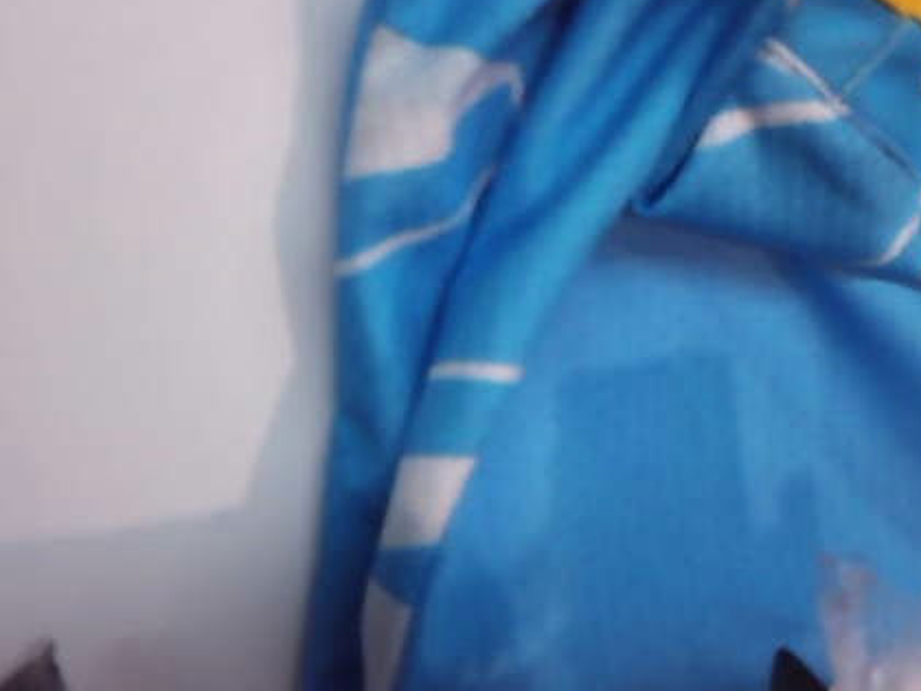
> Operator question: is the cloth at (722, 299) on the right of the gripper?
yep
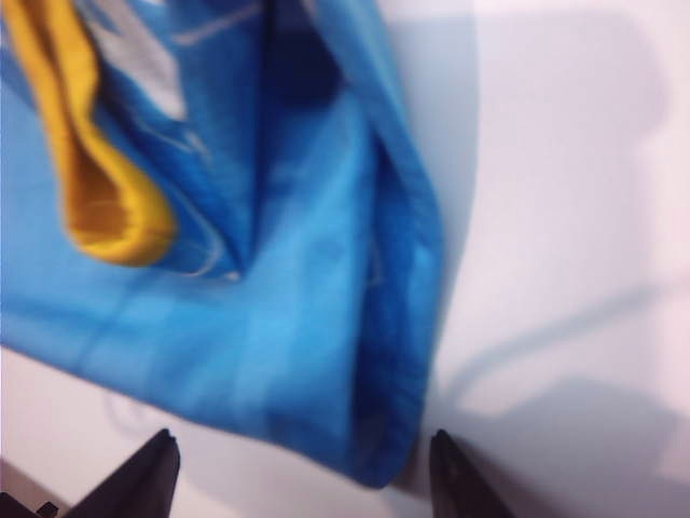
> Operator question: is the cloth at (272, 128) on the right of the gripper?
nope
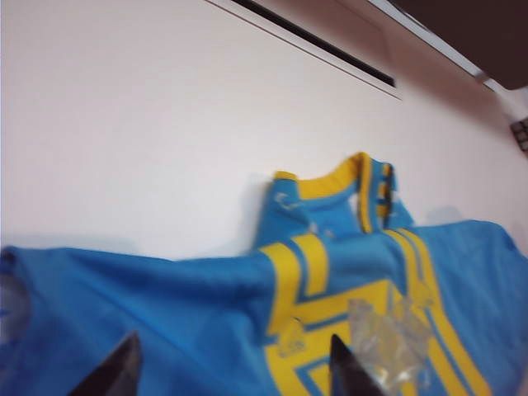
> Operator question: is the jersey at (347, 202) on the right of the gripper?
yep
